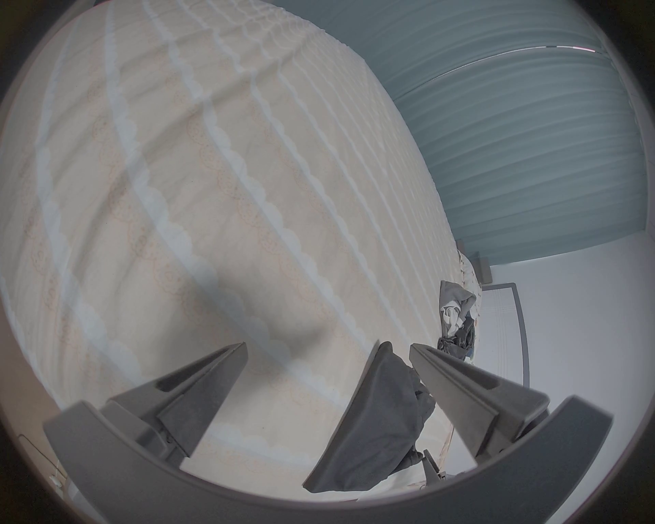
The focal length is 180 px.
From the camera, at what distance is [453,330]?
1.605 feet

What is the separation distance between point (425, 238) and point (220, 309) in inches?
21.80

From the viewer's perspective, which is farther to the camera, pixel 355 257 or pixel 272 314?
pixel 355 257

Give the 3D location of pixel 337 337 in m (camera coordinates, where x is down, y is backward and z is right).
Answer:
(0.081, -0.182, 0.013)

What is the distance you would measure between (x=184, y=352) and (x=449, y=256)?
102.7 cm

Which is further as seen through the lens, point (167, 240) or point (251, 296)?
point (251, 296)

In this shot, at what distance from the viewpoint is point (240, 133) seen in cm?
13.8

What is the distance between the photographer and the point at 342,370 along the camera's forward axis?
17.7 cm

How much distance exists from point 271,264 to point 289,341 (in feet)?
0.221

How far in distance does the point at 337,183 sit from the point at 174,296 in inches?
8.57

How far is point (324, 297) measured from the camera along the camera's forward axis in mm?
179

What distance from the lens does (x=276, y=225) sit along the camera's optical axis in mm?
155

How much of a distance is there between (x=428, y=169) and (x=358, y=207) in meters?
1.388

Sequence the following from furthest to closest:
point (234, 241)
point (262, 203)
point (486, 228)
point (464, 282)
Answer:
point (486, 228), point (464, 282), point (262, 203), point (234, 241)

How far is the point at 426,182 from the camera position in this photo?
0.745m

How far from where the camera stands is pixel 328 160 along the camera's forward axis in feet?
0.733

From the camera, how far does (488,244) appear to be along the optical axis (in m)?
1.313

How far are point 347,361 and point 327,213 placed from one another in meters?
0.172

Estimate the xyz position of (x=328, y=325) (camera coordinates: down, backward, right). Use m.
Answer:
(0.065, -0.175, 0.002)

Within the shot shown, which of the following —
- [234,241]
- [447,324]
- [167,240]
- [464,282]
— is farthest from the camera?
[464,282]

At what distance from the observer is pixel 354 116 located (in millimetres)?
319

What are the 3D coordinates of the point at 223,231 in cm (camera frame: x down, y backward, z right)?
(-2.2, -12.1, -7.7)

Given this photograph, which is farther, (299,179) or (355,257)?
(355,257)
